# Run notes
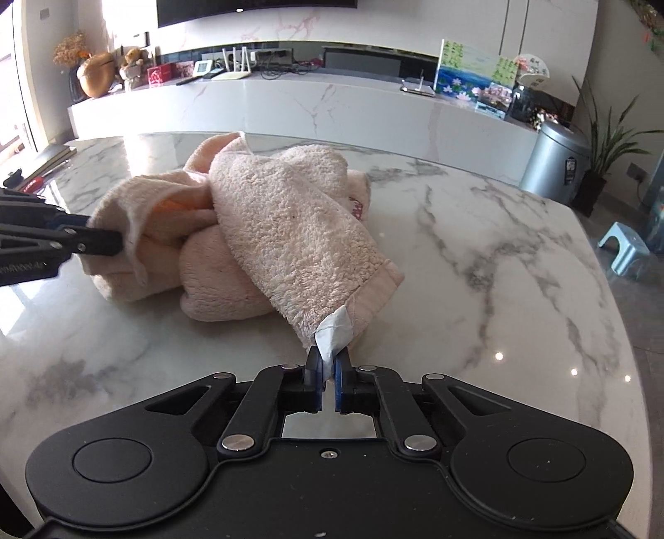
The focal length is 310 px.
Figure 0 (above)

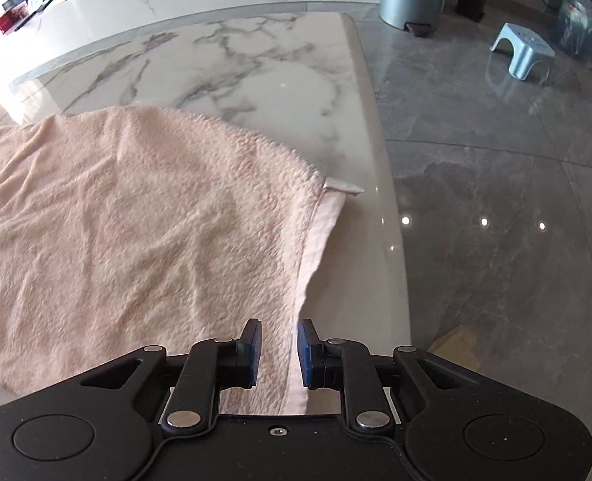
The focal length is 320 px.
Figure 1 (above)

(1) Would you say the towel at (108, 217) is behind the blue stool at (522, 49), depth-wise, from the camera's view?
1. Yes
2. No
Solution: 2
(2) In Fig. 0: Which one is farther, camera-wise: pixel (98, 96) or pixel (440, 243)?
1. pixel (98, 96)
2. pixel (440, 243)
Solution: 1
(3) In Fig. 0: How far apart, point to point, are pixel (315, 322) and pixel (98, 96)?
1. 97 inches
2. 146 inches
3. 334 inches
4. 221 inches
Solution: 1
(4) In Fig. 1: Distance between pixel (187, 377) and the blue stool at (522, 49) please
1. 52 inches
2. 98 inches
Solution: 1
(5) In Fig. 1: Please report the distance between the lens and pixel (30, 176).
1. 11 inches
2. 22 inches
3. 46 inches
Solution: 1
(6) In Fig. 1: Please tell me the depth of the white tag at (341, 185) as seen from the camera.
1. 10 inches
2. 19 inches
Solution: 1
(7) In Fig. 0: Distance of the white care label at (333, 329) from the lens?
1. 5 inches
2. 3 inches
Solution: 1
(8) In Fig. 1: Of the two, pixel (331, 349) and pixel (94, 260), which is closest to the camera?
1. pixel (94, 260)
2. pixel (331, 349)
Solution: 2
